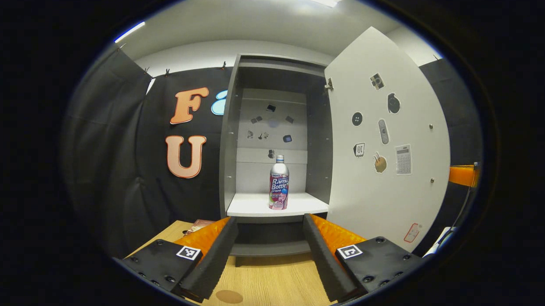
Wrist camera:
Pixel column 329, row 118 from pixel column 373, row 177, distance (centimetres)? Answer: ~32.1 cm.
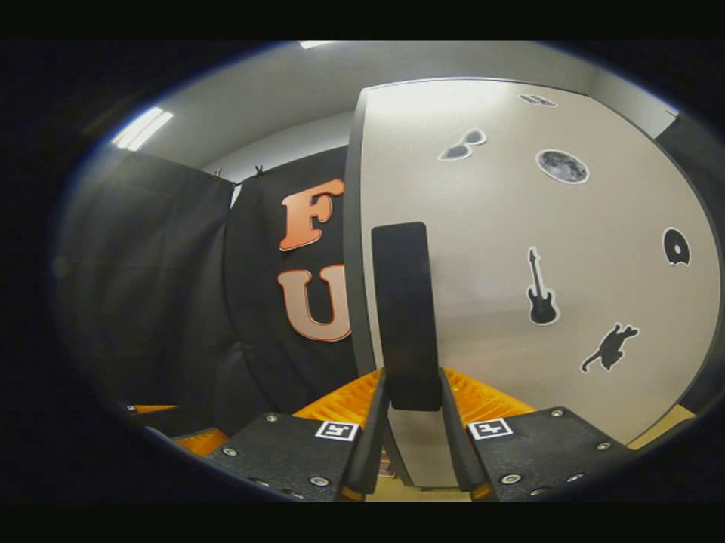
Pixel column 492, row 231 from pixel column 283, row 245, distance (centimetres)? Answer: ~86.9 cm.
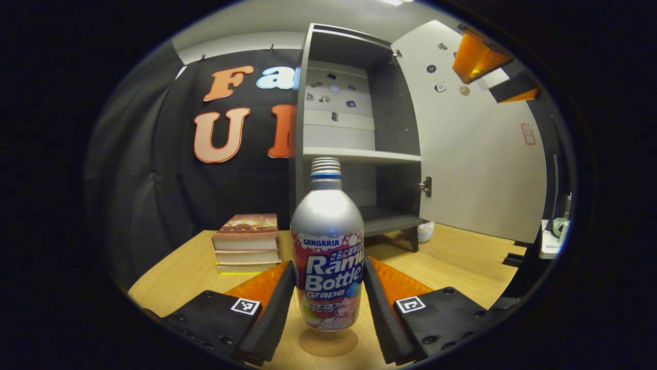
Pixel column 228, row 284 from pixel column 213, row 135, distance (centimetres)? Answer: ~74.0 cm.
